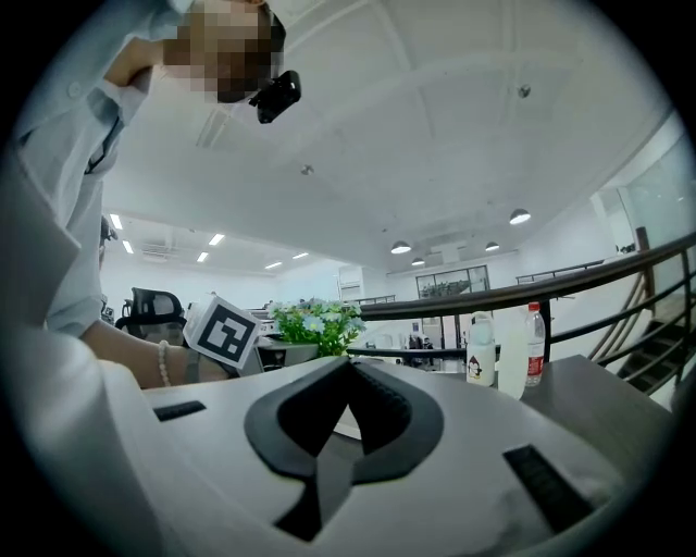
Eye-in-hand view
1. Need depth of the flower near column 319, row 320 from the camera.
0.28 metres.
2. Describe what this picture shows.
A fisheye view over a gripper in a bright, white-ceilinged office shows a person leaning in on the left, a leafy plant with pale flowers, and some bottles on a dark table near a railing.
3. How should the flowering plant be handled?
Gently, without crushing the blooms.
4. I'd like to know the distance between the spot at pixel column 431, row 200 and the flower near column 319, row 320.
4.87 metres.
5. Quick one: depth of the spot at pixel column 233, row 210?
2.14 metres.
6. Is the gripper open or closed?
The gripper's tips look closed together, with a gap between the jaws lower down.
